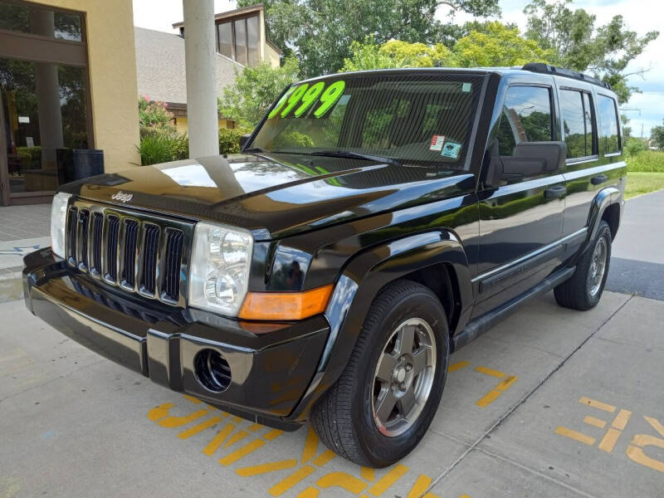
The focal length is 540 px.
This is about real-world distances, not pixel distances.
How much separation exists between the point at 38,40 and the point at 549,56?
18.2 m

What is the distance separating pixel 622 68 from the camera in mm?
33125

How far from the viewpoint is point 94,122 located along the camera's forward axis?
34.0 feet

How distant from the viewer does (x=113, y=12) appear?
10.4 m

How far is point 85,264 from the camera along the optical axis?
2.74 metres

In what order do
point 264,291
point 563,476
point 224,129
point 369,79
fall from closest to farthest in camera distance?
point 264,291
point 563,476
point 369,79
point 224,129

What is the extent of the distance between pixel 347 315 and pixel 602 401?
2.01 metres

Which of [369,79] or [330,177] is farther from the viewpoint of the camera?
[369,79]

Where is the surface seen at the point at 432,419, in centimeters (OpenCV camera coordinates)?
(50, 85, 270)

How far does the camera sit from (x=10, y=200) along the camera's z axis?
9.59 metres

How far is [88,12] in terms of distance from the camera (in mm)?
10086

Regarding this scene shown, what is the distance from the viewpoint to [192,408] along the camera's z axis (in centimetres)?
303

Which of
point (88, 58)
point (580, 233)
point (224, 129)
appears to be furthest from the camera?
point (224, 129)

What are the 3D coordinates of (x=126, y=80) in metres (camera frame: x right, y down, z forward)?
(-4.03, -3.30, 10.66)

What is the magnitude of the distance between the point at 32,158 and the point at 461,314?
10.1 m

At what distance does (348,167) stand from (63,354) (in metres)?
2.41

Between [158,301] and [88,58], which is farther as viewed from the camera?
[88,58]

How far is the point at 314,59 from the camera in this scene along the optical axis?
36.3 meters

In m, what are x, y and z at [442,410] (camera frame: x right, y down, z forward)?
(0.62, 0.90, 3.03)

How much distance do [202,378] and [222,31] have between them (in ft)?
110

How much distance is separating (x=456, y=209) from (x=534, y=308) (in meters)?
2.64

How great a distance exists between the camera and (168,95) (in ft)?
75.2

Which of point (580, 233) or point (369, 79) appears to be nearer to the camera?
point (369, 79)
